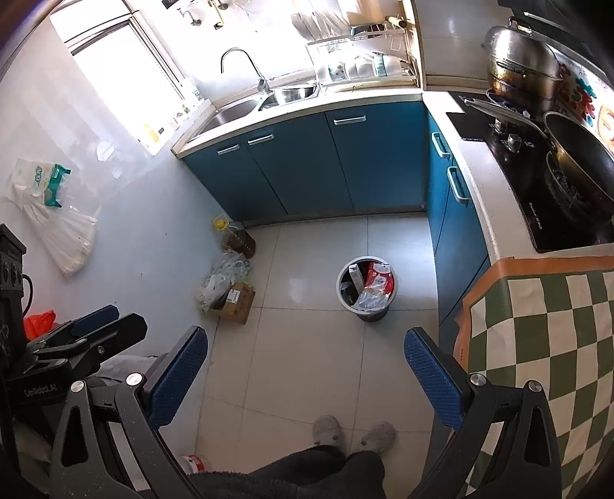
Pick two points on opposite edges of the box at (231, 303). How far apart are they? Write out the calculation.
True size ≈ 20.7 cm
Edge pixels: (227, 319), (238, 282)
Size in pixels = sqrt((238 - 227)^2 + (319 - 282)^2) = 39 px
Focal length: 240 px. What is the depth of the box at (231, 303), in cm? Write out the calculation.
Depth = focal length * true size / size in pixels = 240 * 20.7 / 39 = 127.4 cm
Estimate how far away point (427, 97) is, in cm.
62.0
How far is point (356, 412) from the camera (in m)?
0.881
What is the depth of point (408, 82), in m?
0.672
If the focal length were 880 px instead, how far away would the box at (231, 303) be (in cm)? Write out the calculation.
Depth = focal length * true size / size in pixels = 880 * 20.7 / 39 = 467.1 cm
